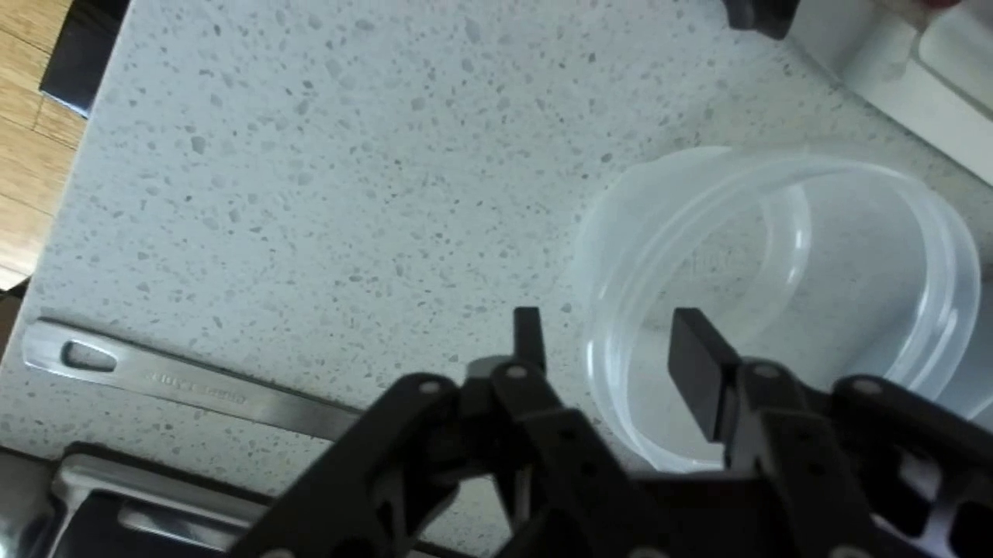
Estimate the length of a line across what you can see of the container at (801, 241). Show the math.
Physical size ~ 16.2 cm
Opposite edges: (583, 345), (964, 224)
Size in pixels = sqrt((964 - 583)**2 + (345 - 224)**2) = 400 px
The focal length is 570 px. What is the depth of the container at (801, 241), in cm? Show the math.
Depth = focal length * physical size / size in pixels = 570 * 16.2 / 400 = 23.1 cm
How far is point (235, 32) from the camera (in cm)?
17.3
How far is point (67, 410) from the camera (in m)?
0.22
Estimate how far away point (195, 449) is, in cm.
23.3
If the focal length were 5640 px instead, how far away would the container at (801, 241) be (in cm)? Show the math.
Depth = focal length * physical size / size in pixels = 5640 * 16.2 / 400 = 228.4 cm
